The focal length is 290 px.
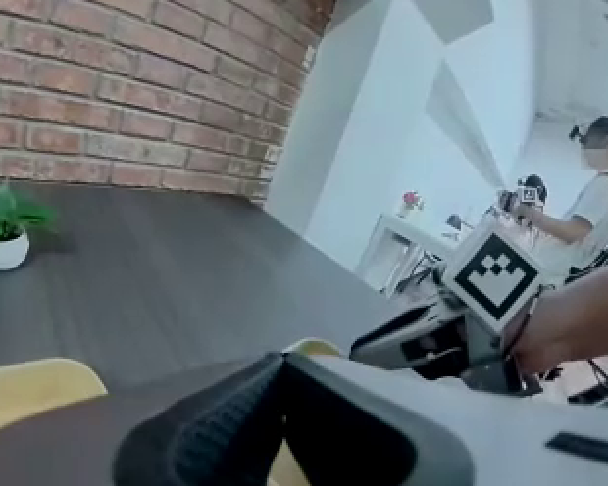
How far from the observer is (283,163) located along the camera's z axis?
870mm

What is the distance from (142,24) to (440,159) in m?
1.94

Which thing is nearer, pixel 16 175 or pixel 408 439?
pixel 408 439

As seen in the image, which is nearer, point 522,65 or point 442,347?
point 442,347

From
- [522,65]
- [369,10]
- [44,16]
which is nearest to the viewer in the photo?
[44,16]

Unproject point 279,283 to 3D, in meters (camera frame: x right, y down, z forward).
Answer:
(-0.041, 0.069, 0.502)

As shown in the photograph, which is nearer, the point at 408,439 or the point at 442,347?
the point at 408,439

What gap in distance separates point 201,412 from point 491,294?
0.757 ft

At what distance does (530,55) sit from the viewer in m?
2.21

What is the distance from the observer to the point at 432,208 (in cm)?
226.4

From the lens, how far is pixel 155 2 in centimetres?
42.2

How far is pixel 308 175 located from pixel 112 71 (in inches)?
21.79

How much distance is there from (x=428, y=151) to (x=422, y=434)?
1883 millimetres

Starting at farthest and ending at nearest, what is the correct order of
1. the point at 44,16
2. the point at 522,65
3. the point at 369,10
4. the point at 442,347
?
1. the point at 522,65
2. the point at 369,10
3. the point at 44,16
4. the point at 442,347

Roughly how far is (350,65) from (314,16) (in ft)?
0.62

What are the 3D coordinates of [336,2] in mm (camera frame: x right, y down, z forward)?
(111, -703, 705)

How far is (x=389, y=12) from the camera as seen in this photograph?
622mm

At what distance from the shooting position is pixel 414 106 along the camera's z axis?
91.4 cm

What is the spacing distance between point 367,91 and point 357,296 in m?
0.53

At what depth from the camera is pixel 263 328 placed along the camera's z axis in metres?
0.38

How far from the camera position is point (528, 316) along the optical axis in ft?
0.71

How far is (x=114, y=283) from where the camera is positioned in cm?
33.0

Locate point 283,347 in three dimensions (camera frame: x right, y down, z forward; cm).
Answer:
(-2.4, 13.2, 36.3)
